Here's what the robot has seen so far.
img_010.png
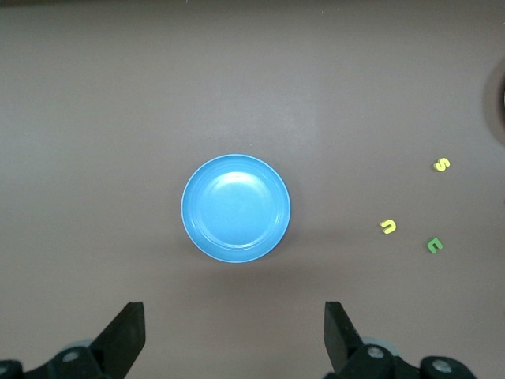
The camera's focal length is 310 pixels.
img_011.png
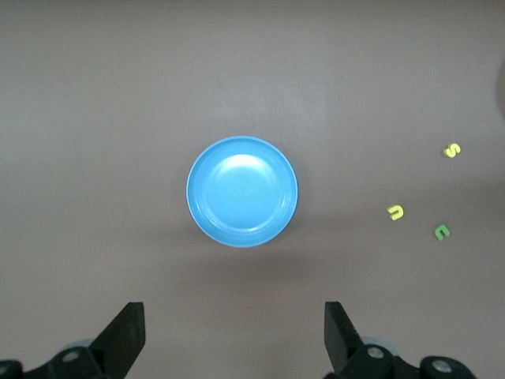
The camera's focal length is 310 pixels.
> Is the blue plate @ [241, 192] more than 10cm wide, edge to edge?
Yes
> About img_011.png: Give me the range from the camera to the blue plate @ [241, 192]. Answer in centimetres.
56.3
